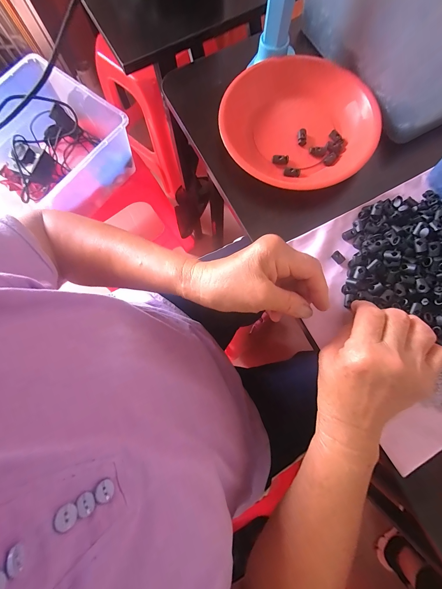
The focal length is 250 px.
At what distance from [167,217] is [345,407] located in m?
0.73

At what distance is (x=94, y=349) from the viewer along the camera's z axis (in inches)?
8.12

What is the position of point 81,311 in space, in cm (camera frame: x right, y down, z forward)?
(-12.3, 1.5, 22.1)

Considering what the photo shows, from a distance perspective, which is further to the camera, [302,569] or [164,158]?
[164,158]

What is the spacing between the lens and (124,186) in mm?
662

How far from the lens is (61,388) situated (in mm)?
174

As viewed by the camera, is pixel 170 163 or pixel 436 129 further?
pixel 170 163

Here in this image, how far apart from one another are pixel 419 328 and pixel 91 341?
0.931 feet

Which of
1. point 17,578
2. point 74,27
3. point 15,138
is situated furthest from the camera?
point 74,27

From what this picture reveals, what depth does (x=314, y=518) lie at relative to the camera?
0.757 feet

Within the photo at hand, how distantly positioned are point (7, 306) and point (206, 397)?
20.5 cm

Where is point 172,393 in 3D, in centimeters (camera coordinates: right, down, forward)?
(-4.6, 9.5, 23.9)

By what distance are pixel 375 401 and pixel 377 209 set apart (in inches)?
8.23

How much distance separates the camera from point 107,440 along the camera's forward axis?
17.4 centimetres

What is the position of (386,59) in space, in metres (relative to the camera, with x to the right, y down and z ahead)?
(0.190, -0.270, 0.289)

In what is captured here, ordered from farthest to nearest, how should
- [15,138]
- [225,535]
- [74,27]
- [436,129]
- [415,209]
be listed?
[74,27] → [15,138] → [436,129] → [415,209] → [225,535]

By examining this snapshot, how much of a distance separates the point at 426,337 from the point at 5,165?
883 mm

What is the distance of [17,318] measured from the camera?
0.590 ft

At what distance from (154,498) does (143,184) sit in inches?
28.17

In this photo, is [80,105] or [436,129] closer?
[436,129]

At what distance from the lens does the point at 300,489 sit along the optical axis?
0.811ft

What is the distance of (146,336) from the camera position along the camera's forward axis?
10.11 inches

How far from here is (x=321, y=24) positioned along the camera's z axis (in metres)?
0.34
